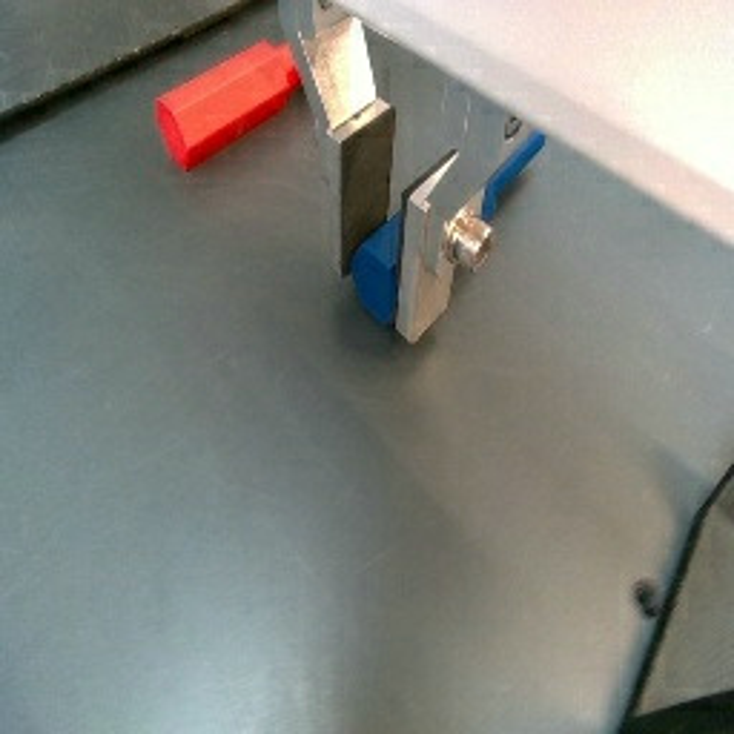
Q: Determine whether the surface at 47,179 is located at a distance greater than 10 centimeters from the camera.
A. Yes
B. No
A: A. Yes
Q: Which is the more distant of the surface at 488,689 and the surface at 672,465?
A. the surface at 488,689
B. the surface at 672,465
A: B. the surface at 672,465
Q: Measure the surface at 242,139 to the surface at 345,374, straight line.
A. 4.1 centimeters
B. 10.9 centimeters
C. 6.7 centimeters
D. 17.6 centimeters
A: B. 10.9 centimeters
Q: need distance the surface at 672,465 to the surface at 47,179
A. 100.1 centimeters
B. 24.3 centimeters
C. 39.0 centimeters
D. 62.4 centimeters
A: B. 24.3 centimeters
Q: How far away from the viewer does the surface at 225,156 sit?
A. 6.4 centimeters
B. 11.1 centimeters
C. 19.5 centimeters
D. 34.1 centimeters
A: C. 19.5 centimeters
